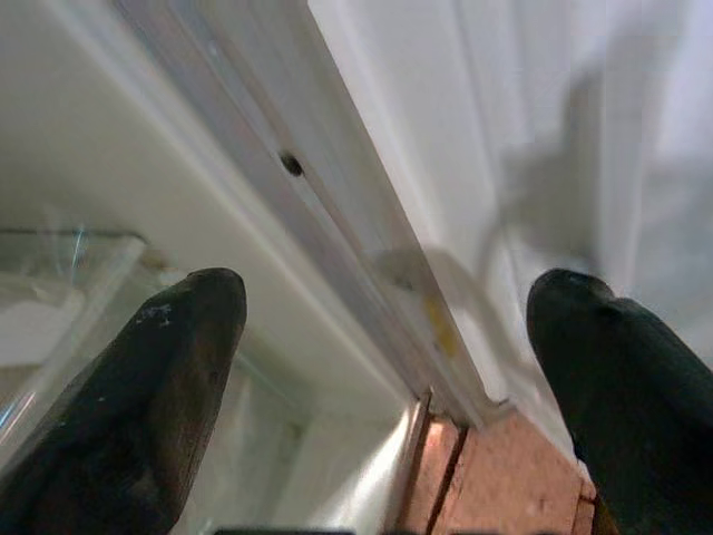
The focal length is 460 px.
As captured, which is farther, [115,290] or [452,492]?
[452,492]

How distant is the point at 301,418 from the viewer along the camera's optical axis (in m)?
0.39

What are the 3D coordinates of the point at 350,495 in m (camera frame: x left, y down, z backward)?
(0.007, 0.174, -0.348)

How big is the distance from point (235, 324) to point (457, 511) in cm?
35.0

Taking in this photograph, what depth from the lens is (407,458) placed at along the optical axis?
370 mm

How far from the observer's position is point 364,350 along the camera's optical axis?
30.6cm

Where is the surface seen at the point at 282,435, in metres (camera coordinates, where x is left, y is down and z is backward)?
(0.065, 0.140, -0.383)

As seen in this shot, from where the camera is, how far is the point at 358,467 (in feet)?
1.18

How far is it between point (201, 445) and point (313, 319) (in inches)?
7.80

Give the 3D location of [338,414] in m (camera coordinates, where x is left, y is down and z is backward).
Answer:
(0.018, 0.121, -0.380)

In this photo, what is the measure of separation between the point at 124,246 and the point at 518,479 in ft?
1.11

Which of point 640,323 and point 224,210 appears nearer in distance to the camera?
point 640,323

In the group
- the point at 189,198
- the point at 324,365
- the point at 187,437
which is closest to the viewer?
the point at 187,437

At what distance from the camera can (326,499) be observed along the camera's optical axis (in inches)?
13.78

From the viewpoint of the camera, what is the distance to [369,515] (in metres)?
0.34

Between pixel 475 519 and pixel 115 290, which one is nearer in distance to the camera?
pixel 115 290

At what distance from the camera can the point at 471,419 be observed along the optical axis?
393 mm

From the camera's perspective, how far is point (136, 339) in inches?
2.71

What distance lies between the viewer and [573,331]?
8.2 centimetres

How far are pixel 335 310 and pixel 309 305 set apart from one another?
2.2cm

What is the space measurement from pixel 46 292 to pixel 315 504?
247mm

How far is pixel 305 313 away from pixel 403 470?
7.03 inches

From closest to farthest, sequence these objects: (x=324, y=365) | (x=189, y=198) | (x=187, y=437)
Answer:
1. (x=187, y=437)
2. (x=189, y=198)
3. (x=324, y=365)
